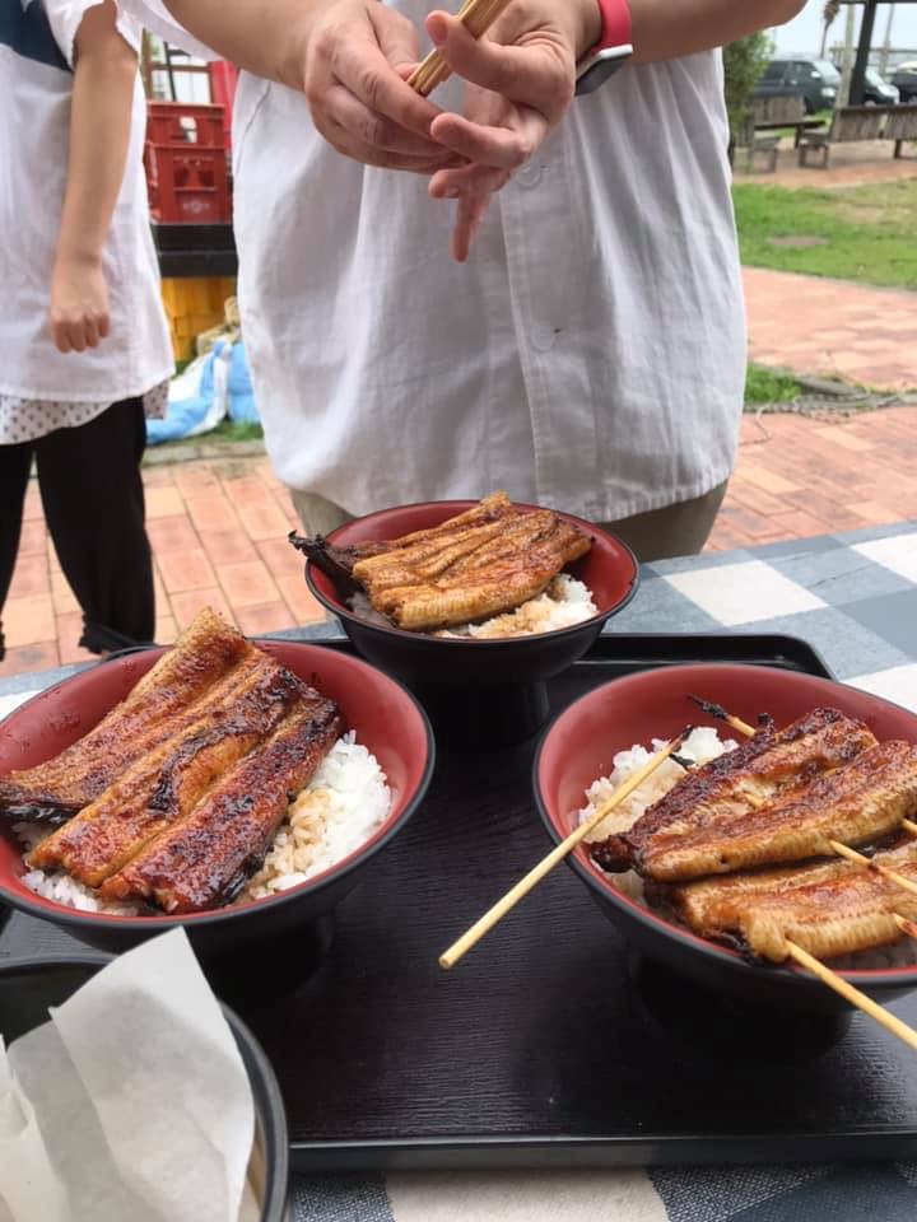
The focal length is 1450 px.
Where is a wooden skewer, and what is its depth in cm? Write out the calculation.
Pixel: (557, 856)
Edge pixels: (440, 965), (689, 728)
Apparent size = sqrt((689 - 440)**2 + (965 - 728)**2) = 344 px
Physical size ~ 12.1 cm
Distance from the camera = focal length * physical size / apparent size = 1450 * 12.1 / 344 = 51.0 cm
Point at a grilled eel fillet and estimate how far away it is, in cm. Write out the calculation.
Pixel: (734, 798)
Edge pixels: (606, 870), (861, 722)
Apparent size = sqrt((861 - 606)**2 + (870 - 722)**2) = 295 px
Physical size ~ 11.4 cm
Distance from the camera = focal length * physical size / apparent size = 1450 * 11.4 / 295 = 56.0 cm
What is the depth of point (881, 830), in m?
0.541
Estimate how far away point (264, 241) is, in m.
0.800
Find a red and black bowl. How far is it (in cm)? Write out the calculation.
Pixel: (466, 663)
Edge pixels: (316, 597), (591, 643)
Apparent size = sqrt((591 - 316)**2 + (643 - 597)**2) = 279 px
Physical size ~ 12.9 cm
Distance from the camera = focal length * physical size / apparent size = 1450 * 12.9 / 279 = 67.0 cm
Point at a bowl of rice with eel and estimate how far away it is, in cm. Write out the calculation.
Pixel: (471, 587)
Edge pixels: (308, 584), (634, 592)
Apparent size = sqrt((634 - 308)**2 + (592 - 584)**2) = 326 px
Physical size ~ 15.6 cm
Distance from the camera = focal length * physical size / apparent size = 1450 * 15.6 / 326 = 69.4 cm
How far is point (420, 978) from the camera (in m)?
0.560
